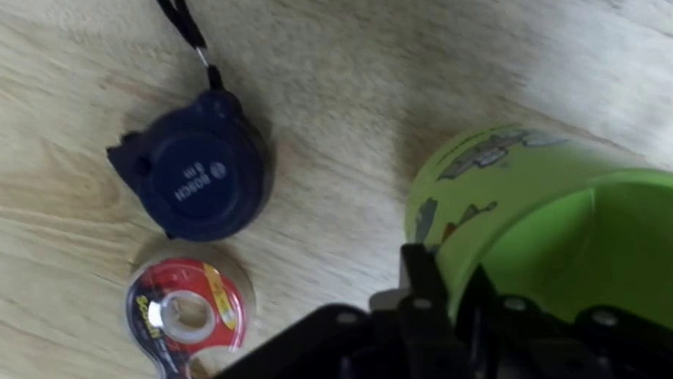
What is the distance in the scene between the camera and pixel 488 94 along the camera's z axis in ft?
0.838

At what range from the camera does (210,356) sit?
0.957 feet

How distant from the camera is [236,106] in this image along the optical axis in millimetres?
246

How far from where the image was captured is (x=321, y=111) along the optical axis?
26.3 centimetres

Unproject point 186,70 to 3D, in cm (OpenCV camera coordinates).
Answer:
(-7.2, -5.7, 26.3)

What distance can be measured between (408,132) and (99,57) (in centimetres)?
15.3

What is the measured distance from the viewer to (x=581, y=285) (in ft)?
0.693

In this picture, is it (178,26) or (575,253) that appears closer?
(575,253)

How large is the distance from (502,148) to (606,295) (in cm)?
7.5

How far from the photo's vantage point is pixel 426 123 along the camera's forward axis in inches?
10.25

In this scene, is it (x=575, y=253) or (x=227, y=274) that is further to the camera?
(x=227, y=274)

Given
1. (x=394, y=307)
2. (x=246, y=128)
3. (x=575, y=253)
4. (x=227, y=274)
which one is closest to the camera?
(x=394, y=307)

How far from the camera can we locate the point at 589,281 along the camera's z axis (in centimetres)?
20.9

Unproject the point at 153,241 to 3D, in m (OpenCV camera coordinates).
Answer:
(-0.096, 0.028, 0.284)

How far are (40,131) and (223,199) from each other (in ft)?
0.360

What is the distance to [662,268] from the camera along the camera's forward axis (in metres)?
0.175

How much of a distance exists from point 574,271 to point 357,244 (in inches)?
4.10

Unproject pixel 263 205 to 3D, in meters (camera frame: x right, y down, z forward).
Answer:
(-0.035, 0.008, 0.258)

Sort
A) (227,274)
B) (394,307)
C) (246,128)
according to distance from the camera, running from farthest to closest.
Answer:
(227,274), (246,128), (394,307)

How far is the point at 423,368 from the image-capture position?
9.5 centimetres

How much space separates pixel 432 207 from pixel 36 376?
0.863 ft

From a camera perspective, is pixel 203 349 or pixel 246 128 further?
pixel 203 349

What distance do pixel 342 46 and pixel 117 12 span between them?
0.107 metres
